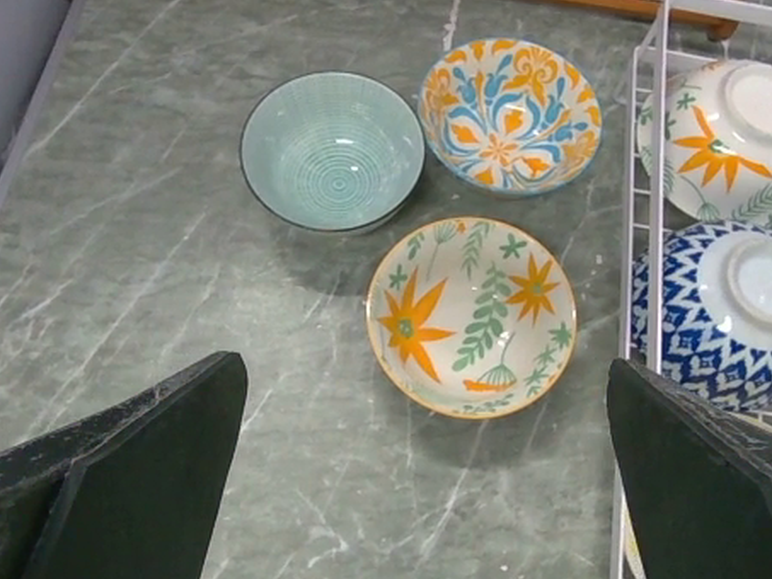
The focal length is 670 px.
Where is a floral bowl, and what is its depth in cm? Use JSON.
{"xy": [471, 303], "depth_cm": 42.9}
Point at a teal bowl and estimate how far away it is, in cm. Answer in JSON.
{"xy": [331, 142], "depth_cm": 43.8}
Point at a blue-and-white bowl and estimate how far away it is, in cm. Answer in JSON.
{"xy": [743, 298], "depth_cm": 34.7}
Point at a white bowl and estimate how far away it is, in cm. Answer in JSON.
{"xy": [743, 130], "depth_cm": 38.9}
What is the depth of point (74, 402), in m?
0.40
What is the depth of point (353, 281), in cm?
43.9
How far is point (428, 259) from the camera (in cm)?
41.1
